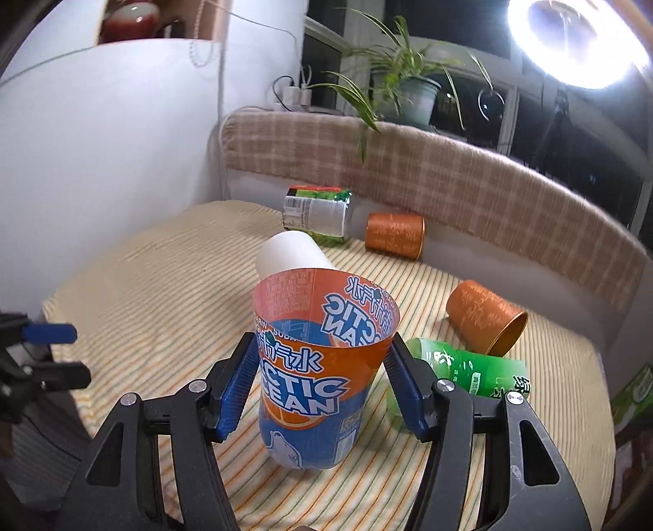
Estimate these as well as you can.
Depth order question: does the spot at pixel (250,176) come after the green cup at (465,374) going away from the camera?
yes
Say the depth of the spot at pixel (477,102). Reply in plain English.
It's roughly 72.1 cm from the lens.
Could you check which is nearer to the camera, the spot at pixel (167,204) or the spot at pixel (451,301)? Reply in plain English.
That would be the spot at pixel (451,301).
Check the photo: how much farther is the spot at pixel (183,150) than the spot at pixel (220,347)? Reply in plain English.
21.7 cm.
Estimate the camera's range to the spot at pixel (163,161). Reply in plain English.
That's 40.0 cm.
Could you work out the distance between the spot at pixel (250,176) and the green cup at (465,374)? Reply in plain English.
approx 52.6 cm
